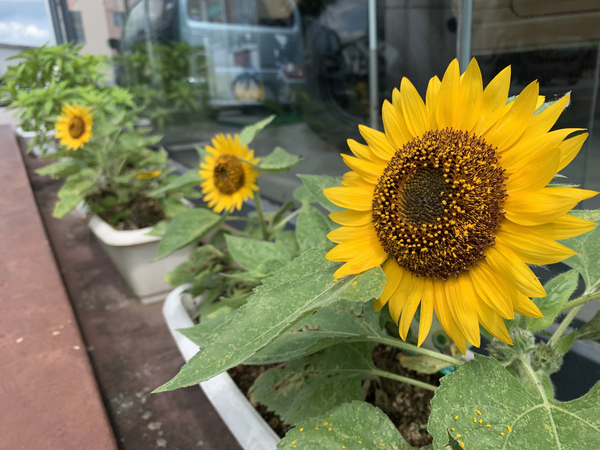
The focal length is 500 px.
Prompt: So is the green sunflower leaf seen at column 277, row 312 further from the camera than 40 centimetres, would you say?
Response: no

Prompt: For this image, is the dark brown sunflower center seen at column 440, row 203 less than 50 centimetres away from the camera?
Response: yes

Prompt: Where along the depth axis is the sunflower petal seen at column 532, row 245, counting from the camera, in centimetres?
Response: Roughly 22.0 centimetres from the viewpoint.

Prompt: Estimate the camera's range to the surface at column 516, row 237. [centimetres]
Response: Around 22.6 centimetres.

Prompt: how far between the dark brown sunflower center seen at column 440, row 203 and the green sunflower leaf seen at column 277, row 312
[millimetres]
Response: It's about 95 millimetres.

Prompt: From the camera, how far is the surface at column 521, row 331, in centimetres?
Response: It's 26.9 centimetres away.

